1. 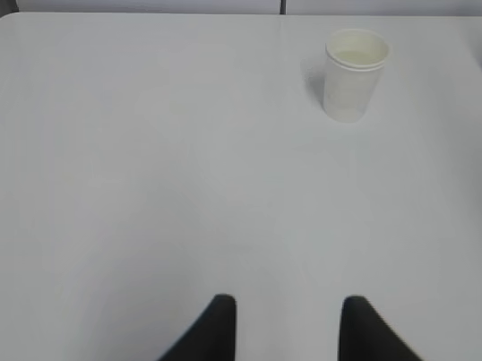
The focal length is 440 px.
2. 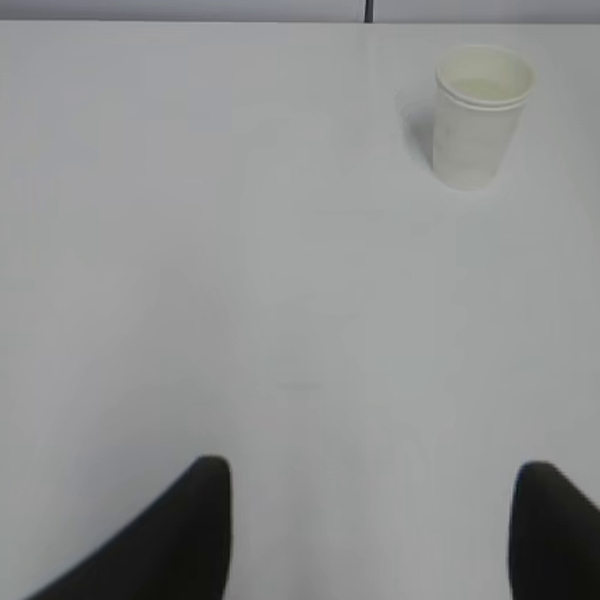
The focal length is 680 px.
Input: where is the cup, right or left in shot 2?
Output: right
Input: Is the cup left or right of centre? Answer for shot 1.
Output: right
